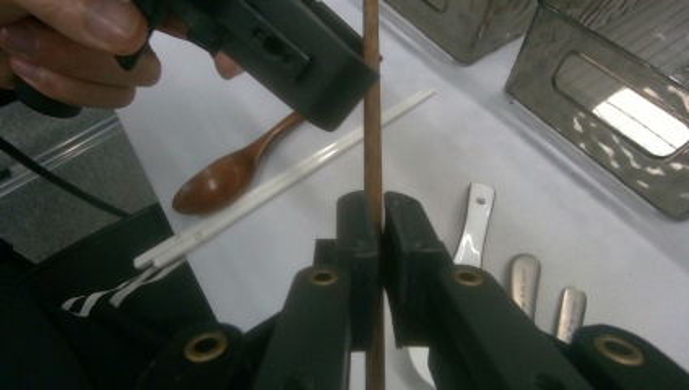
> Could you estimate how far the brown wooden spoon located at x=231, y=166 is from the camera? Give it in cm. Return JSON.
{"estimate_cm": 25.0}
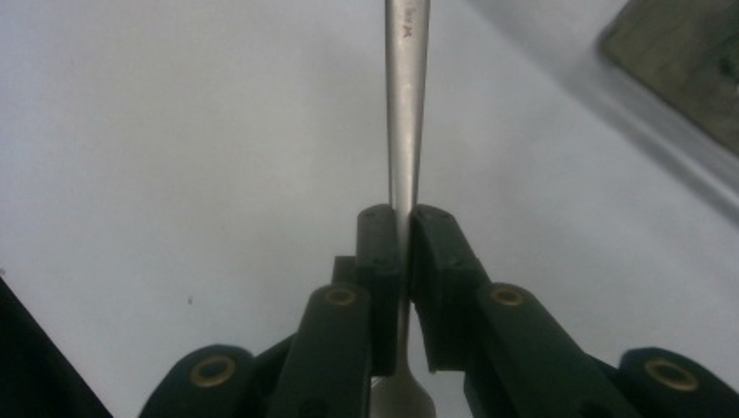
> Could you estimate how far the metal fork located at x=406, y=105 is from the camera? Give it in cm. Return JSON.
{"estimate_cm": 8.5}
